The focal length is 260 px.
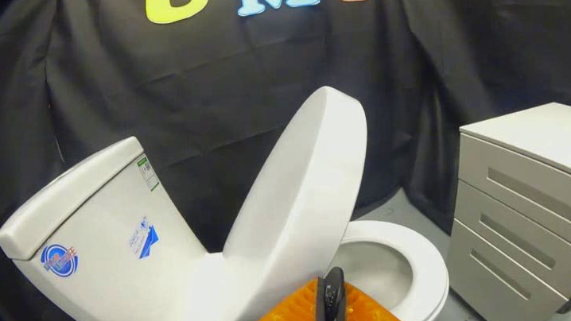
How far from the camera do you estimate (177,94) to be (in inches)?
39.27

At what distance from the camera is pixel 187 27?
918 millimetres

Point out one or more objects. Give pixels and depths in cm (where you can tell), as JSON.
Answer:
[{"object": "drawer cabinet", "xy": [534, 214], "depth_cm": 28.3}, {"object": "raised toilet lid", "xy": [303, 189]}, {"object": "tank", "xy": [89, 230]}, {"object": "seat", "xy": [430, 268], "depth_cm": 33.6}]

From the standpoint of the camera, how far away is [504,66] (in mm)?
647

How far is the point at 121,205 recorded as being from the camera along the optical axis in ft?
1.13

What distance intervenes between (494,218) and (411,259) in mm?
250

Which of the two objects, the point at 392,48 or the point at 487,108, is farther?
the point at 392,48

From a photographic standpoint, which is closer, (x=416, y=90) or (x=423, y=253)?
(x=423, y=253)

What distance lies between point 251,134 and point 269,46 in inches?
17.96

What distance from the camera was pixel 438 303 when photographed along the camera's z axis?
0.881 ft

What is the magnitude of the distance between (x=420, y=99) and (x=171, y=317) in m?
1.39

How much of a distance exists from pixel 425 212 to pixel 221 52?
1.39 m

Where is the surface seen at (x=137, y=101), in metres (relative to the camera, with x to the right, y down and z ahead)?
(-0.663, -0.296, 0.959)

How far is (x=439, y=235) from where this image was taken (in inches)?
41.46

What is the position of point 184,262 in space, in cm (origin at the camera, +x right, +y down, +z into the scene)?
(-20.8, 22.1, 43.6)

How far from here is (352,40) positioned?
107.7cm

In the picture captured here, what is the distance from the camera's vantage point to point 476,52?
0.74 meters

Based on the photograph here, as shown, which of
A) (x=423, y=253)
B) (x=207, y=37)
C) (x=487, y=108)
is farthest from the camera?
(x=207, y=37)
